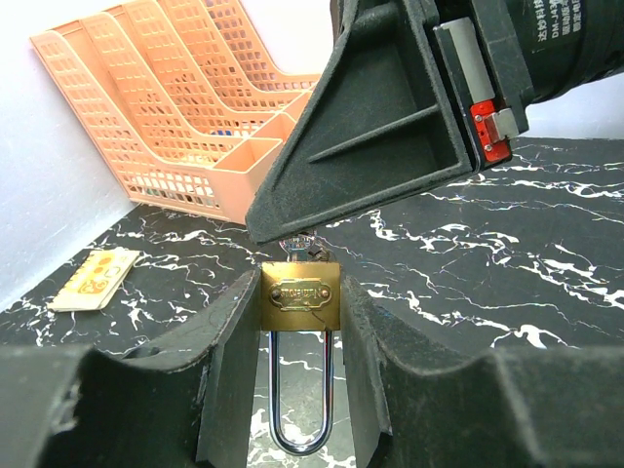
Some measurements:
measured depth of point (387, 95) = 0.139 m.
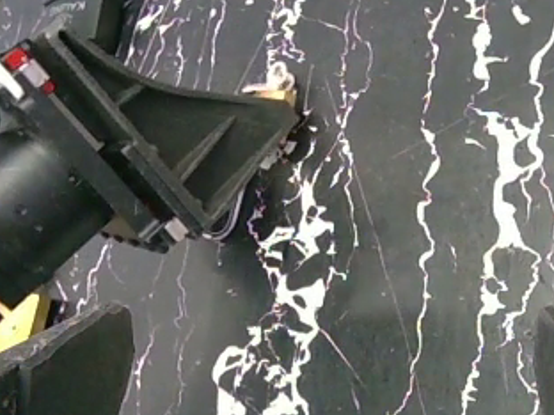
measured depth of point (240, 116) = 0.326 m.
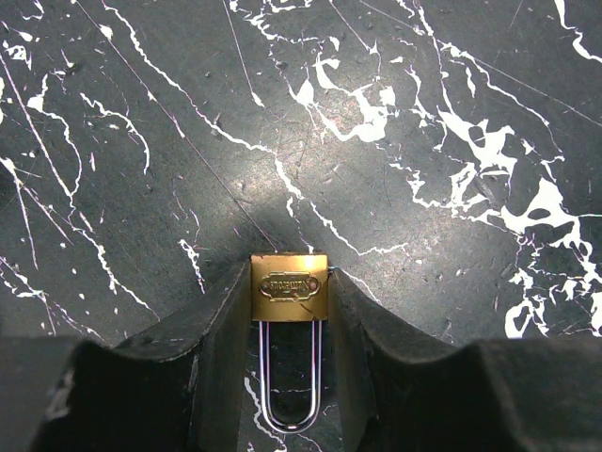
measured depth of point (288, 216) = 0.151 m.
